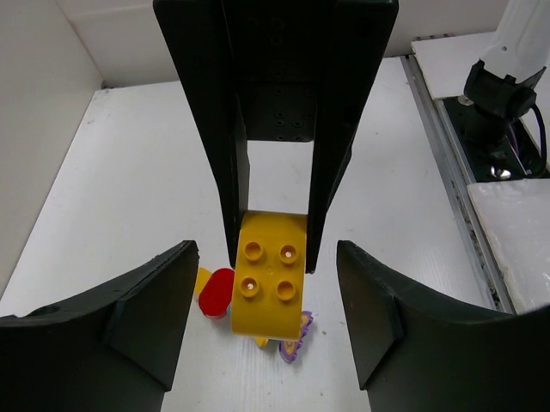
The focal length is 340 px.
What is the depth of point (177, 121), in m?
0.69
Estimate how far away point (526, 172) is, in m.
0.52
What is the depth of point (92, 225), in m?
0.57
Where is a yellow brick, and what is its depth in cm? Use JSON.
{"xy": [270, 266], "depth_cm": 15.3}
